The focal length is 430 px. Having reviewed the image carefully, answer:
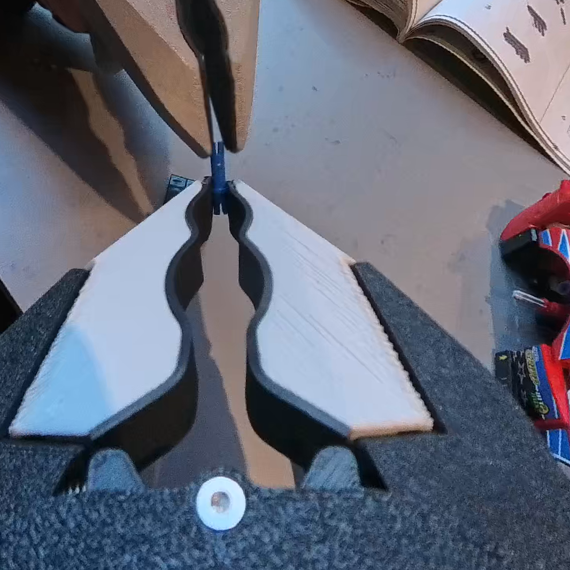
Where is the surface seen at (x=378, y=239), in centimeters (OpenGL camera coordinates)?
(4.8, 2.7, -24.0)

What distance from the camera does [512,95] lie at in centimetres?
31.7

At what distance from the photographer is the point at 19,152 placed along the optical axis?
0.18 meters

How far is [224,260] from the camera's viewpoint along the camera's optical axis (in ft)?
0.66

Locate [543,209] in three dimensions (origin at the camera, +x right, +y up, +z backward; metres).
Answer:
(0.137, 0.044, -0.252)

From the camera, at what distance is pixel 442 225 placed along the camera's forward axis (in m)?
0.26

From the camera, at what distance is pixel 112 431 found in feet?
0.21

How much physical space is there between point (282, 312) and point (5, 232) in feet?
0.46

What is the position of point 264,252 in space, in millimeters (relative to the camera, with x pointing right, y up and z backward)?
(-5, 8, -101)

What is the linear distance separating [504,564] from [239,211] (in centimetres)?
9.2

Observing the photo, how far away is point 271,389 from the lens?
0.240 feet

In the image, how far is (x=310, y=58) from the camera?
27.6cm

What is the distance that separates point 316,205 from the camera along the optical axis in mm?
233

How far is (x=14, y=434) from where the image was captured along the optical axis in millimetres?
62
